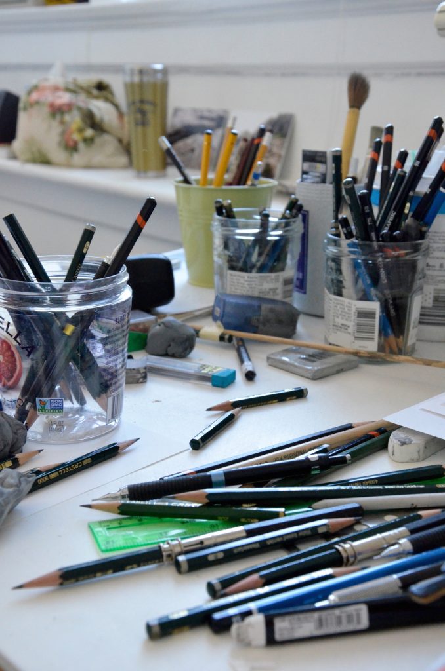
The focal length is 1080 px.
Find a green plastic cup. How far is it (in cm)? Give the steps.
Pixel: (202, 220)
Edges: (189, 282), (264, 178)
Size in the image = √((264 - 189)² + (282 - 178)²) = 128 px
Actual size ≈ 13.7 cm
Depth = focal length · actual size / size in the image = 1080 · 13.7 / 128 = 115.6 cm
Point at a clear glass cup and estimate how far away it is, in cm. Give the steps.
Pixel: (373, 294)
Edges: (372, 243), (375, 350)
Size in the image = √((375 - 372)² + (350 - 243)²) = 107 px
Actual size ≈ 9.4 cm
Depth = focal length · actual size / size in the image = 1080 · 9.4 / 107 = 94.9 cm
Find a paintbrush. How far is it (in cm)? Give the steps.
Pixel: (352, 116)
Edges: (342, 178), (359, 73)
Size in the image = √((359 - 342)² + (178 - 73)²) = 106 px
Actual size ≈ 10.6 cm
Depth = focal length · actual size / size in the image = 1080 · 10.6 / 106 = 108.0 cm
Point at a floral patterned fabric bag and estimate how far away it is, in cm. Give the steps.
Pixel: (72, 126)
Edges: (18, 115), (127, 137)
Size in the image = √((127 - 18)² + (137 - 115)²) = 111 px
Actual size ≈ 18.0 cm
Depth = focal length · actual size / size in the image = 1080 · 18.0 / 111 = 175.1 cm
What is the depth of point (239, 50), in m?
1.569
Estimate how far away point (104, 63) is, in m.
1.863
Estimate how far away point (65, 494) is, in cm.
74.6
